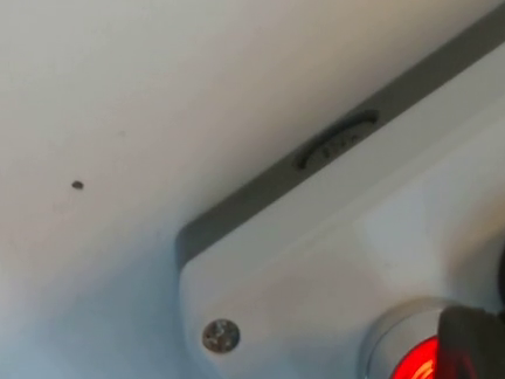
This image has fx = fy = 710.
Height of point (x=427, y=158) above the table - 69 millimetres
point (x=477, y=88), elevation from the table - 61 millimetres
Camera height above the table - 187 millimetres
